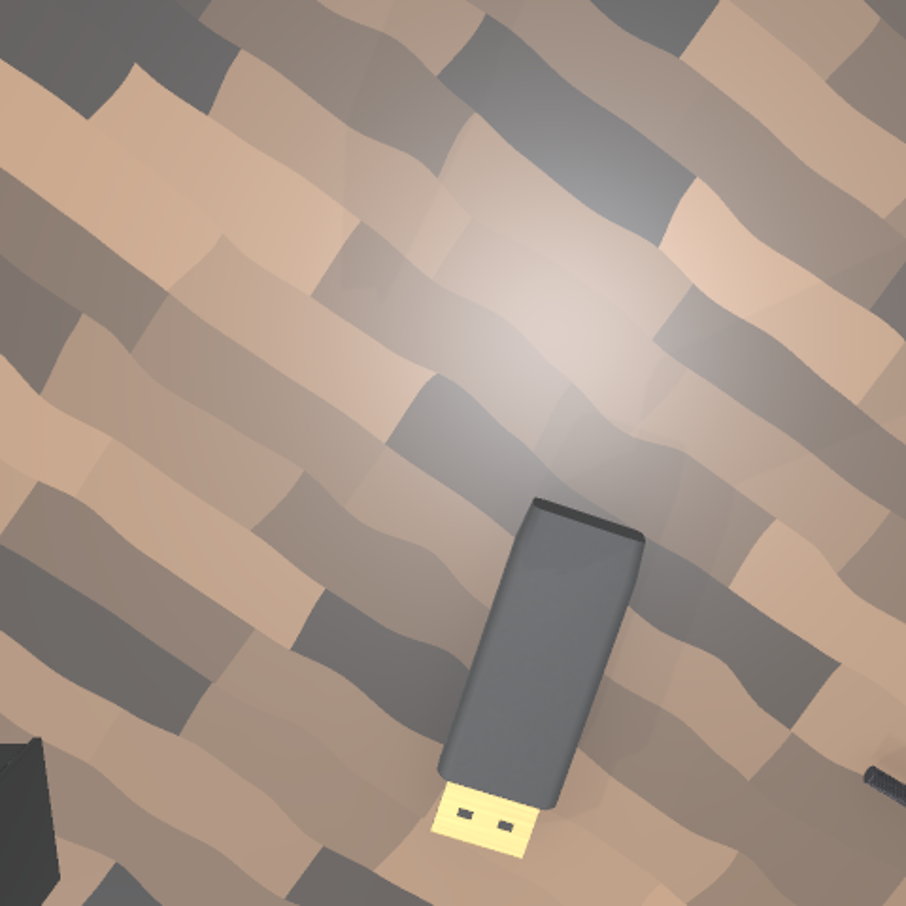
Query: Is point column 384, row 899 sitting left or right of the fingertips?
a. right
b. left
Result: b
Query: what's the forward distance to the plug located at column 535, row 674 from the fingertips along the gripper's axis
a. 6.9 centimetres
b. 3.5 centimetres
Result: b
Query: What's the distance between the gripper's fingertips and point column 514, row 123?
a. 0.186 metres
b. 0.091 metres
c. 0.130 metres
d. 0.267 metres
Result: b
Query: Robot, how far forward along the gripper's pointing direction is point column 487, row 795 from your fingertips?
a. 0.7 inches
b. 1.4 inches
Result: b
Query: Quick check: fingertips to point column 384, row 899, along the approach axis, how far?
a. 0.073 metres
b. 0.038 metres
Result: b
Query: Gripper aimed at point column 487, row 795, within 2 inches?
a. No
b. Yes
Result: b
